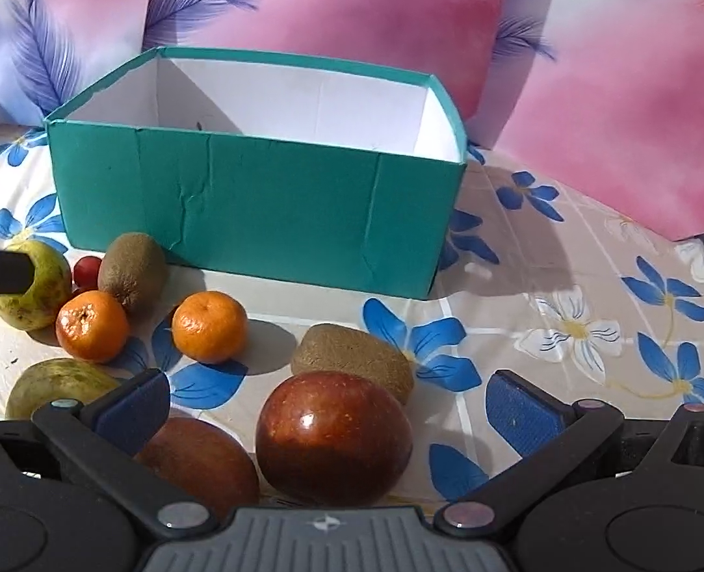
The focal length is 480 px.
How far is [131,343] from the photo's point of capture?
0.919ft

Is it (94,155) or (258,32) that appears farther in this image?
(258,32)

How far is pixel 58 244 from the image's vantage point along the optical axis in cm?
33.6

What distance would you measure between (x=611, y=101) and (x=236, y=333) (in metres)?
0.480

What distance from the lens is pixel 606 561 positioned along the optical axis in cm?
4.6

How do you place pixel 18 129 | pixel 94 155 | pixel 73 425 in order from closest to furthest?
pixel 73 425
pixel 94 155
pixel 18 129

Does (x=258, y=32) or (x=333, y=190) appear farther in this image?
(x=258, y=32)

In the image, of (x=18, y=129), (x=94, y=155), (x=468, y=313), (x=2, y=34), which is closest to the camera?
(x=94, y=155)

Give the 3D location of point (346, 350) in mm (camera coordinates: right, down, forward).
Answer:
(-3, 34, 258)

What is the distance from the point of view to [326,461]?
0.187 meters

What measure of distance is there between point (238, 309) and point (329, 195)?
87 mm

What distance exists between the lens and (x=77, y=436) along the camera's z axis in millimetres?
72

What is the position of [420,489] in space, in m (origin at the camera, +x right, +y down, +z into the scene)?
(0.037, 0.106, 0.237)

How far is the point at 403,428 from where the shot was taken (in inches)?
7.90

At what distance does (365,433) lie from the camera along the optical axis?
0.190 m

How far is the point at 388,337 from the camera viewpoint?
31.7 cm

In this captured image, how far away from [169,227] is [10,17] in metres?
0.395

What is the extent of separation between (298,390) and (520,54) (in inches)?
19.66

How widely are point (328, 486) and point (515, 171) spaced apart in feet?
1.518

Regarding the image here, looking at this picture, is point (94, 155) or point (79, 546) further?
point (94, 155)

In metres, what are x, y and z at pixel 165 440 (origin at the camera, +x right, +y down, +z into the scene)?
(-0.075, 0.064, 0.180)

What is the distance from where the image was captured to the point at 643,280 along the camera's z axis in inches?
16.33

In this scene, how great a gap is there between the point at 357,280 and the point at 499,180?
0.271 meters
